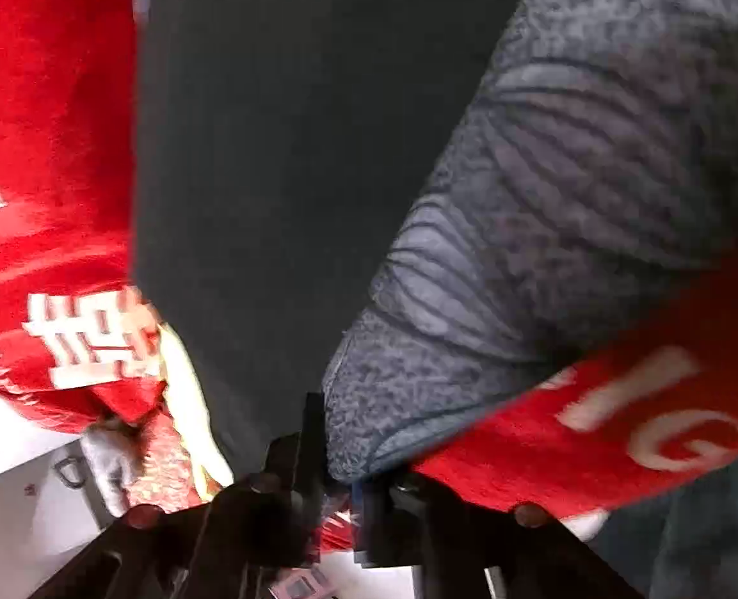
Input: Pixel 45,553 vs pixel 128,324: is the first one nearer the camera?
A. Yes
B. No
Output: B
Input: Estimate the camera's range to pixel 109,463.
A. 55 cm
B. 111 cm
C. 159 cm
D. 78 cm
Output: D
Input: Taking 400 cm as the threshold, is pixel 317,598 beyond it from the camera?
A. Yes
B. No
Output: B
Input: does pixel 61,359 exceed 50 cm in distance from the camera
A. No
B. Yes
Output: B
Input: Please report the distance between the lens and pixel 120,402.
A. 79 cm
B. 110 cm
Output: A
